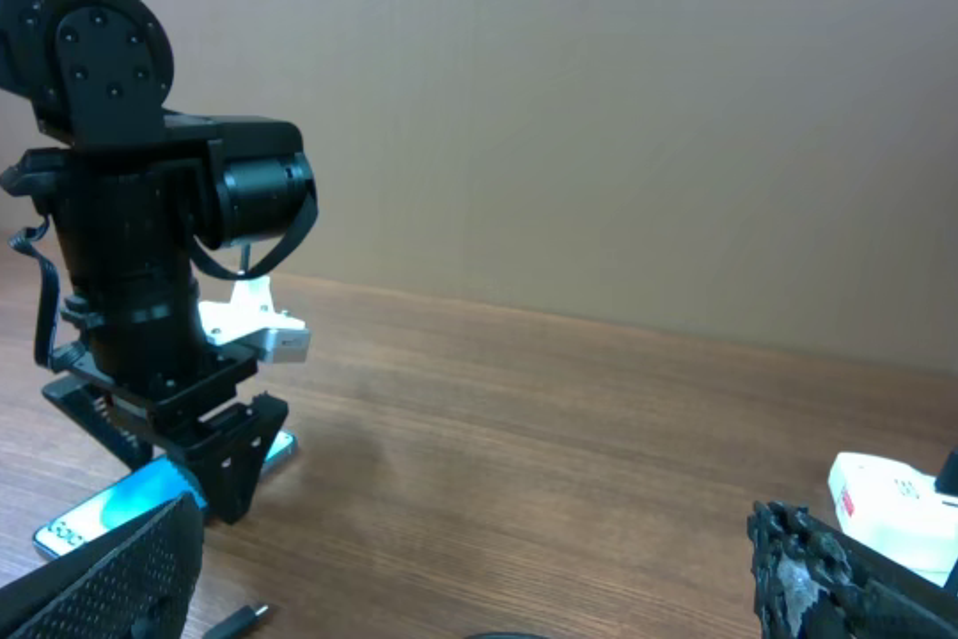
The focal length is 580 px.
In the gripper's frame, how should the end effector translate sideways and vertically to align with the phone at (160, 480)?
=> Left 20.4 cm; down 17.2 cm.
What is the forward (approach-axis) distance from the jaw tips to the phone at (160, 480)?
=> 21.4 cm.
